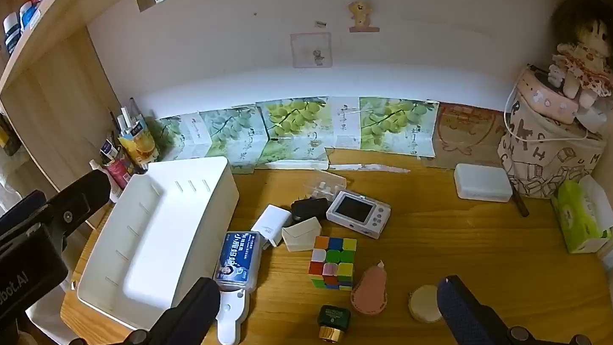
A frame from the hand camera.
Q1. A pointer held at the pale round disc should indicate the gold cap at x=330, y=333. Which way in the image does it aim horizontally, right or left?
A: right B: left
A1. B

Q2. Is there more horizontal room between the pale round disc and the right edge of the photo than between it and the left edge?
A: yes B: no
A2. B

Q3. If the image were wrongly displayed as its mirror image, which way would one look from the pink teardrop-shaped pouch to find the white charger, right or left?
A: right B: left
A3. A

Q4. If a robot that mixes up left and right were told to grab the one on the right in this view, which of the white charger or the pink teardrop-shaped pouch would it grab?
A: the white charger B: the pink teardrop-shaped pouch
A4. A

